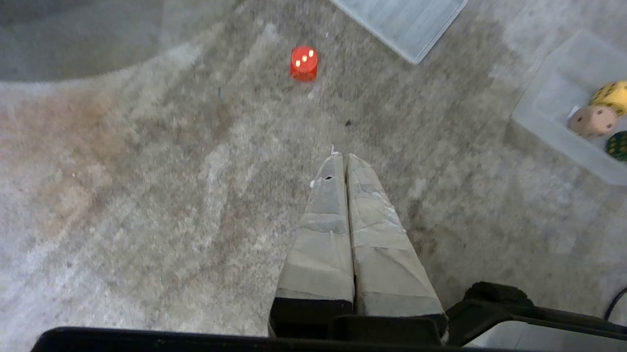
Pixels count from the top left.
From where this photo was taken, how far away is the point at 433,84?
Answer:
24.2 inches
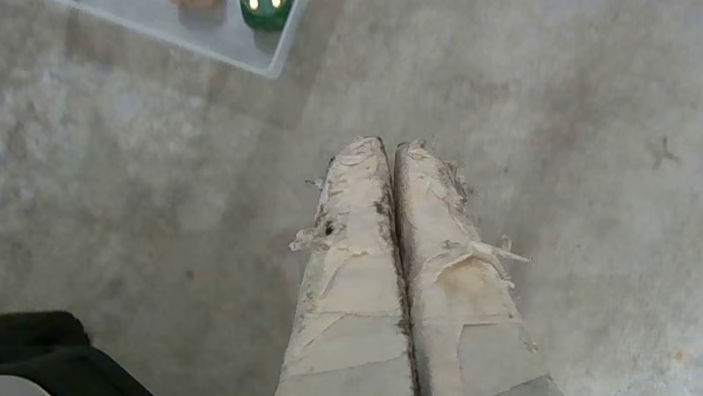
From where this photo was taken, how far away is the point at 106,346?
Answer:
23.0 inches
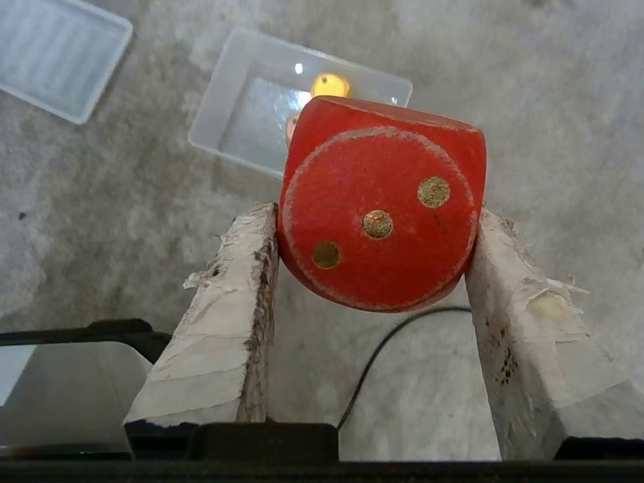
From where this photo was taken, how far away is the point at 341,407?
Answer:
23.7 inches
